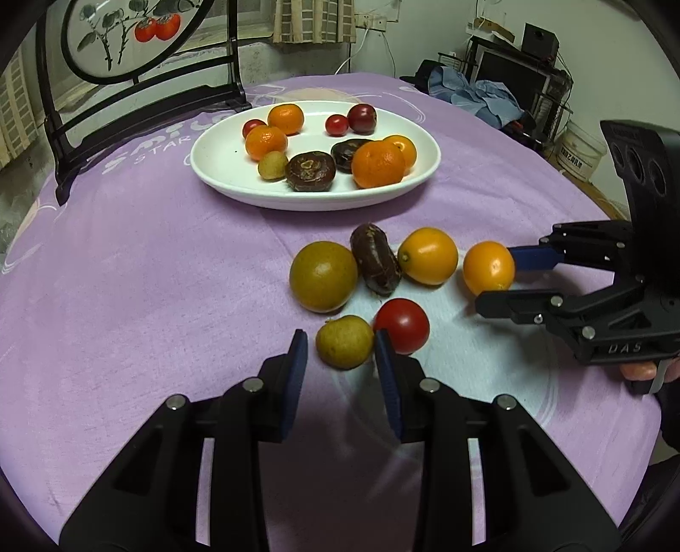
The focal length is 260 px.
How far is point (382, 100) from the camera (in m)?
0.403
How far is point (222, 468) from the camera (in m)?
0.042
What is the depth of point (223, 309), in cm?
14.5
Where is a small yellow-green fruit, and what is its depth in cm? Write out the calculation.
Location: (344, 342)
Opposite edges: (338, 318), (352, 369)
Size in pixels = sqrt((352 - 338)^2 + (369 - 318)^2) = 53 px
True size ≈ 2.6 cm
Depth = focal length * true size / size in pixels = 260 * 2.6 / 53 = 12.8 cm
